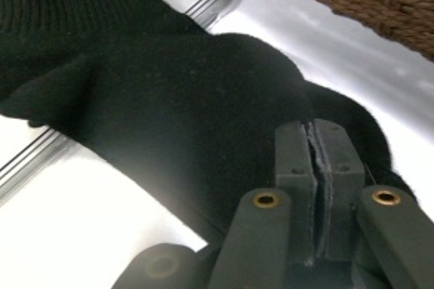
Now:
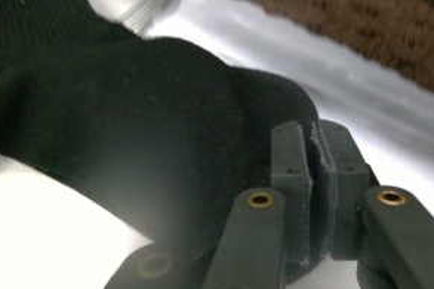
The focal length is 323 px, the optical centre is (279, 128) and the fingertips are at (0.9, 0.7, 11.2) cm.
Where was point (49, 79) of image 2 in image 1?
[117, 66]
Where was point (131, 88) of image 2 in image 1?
[198, 79]
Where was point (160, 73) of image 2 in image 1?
[231, 66]
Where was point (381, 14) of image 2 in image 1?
out of view
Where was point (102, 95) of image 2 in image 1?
[169, 85]
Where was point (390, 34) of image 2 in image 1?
out of view
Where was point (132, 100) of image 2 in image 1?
[199, 91]
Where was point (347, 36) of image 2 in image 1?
[424, 40]
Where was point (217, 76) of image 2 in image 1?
[290, 74]
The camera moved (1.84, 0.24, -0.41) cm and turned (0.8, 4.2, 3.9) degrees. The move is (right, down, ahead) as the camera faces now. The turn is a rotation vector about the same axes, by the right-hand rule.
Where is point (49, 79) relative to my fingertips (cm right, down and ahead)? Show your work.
Same point in image 1: (117, 66)
Lens distortion: small
Corrected for the turn = (117, 66) rotated by (-0.8, -4.2, -3.9) degrees = (83, 81)
Shift in x = 83 − 49 = 34 px
Pixels from centre = 83 − 279 = -196 px
Depth = (focal length × move right − pixels from centre × move ahead) ÷ shift = (323 × 1.84 − (-196) × (-0.41)) ÷ 34 = (594.32 − 80.36) ÷ 34 = 513.96 ÷ 34 = 15.1 cm
Right of the camera = (x − centre x) × depth ÷ focal length = (49 − 279) × 15.1 ÷ 323 = -10.8 cm
Down from the camera = (y − centre y) × depth ÷ focal length = (79 − 128) × 15.1 ÷ 323 = -2.3 cm
Offset = (right, down, depth) − fingertips = (-10.8, -2.3, 15.1) − (0.9, 0.7, 11.2) = (-11.7, -3.0, 3.9) cm
Between the fingers? no
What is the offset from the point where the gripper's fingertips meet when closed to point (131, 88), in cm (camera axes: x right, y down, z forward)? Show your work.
Same point in image 1: (198, 79)
Lens distortion: small
Corrected for the turn = (198, 79) rotated by (-0.8, -4.2, -3.9) degrees = (169, 89)
Shift in x = 169 − 131 = 38 px
Pixels from centre = 169 − 279 = -110 px
Depth = (focal length × move right − pixels from centre × move ahead) ÷ shift = (323 × 1.84 − (-110) × (-0.41)) ÷ 38 = (594.32 − 45.1) ÷ 38 = 549.22 ÷ 38 = 14.5 cm
Right of the camera = (x − centre x) × depth ÷ focal length = (131 − 279) × 14.5 ÷ 323 = -6.6 cm
Down from the camera = (y − centre y) × depth ÷ focal length = (88 − 128) × 14.5 ÷ 323 = -1.8 cm
Offset = (right, down, depth) − fingertips = (-6.6, -1.8, 14.5) − (0.9, 0.7, 11.2) = (-7.5, -2.5, 3.3) cm
Between the fingers? no
